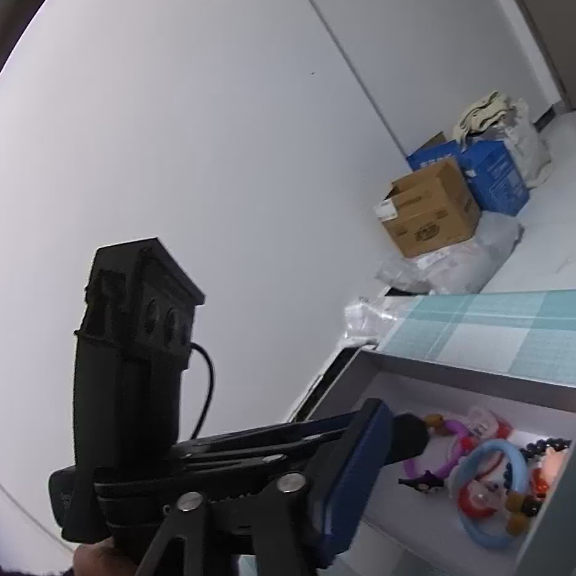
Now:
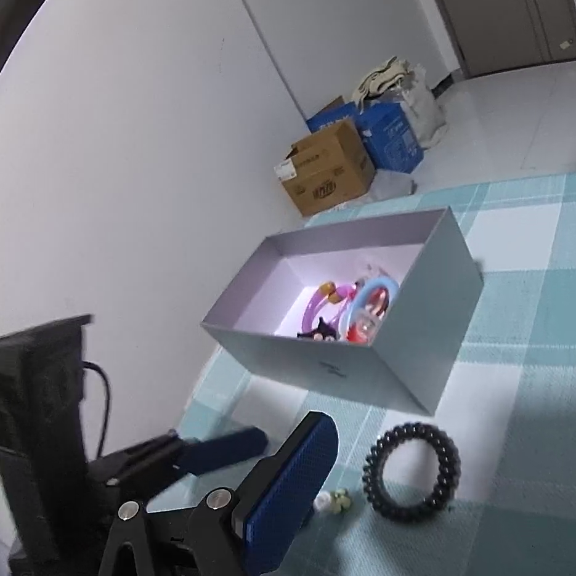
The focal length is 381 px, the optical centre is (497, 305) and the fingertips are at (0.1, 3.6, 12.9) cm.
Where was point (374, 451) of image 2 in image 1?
out of view
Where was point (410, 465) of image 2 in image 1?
out of view
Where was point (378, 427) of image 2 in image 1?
out of view
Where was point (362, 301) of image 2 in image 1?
[477, 459]
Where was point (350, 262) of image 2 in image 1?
[462, 401]
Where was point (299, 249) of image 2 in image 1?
[403, 371]
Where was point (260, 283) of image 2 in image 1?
[358, 392]
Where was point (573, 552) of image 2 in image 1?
out of view
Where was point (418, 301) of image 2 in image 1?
[557, 522]
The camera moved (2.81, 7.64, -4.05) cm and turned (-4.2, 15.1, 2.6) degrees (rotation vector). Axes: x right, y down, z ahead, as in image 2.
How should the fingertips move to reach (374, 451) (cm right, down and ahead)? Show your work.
In image 1: out of view, so can't triangulate
Depth ≈ 17.6 cm
Right of the camera ≈ -6.2 cm
Down from the camera ≈ 7.4 cm
Offset = (right, down, depth) - fingertips = (-6.2, 7.4, 17.6) - (0.1, 3.6, 12.9) = (-6.3, 3.8, 4.7) cm
Would closing now pinch that exact spot? no
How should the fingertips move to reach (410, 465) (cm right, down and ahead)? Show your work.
In image 1: out of view, so can't triangulate
Depth ≈ 17.3 cm
Right of the camera ≈ -4.3 cm
Down from the camera ≈ 7.9 cm
Offset = (right, down, depth) - fingertips = (-4.3, 7.9, 17.3) - (0.1, 3.6, 12.9) = (-4.4, 4.3, 4.4) cm
Would closing now pinch that exact spot? no
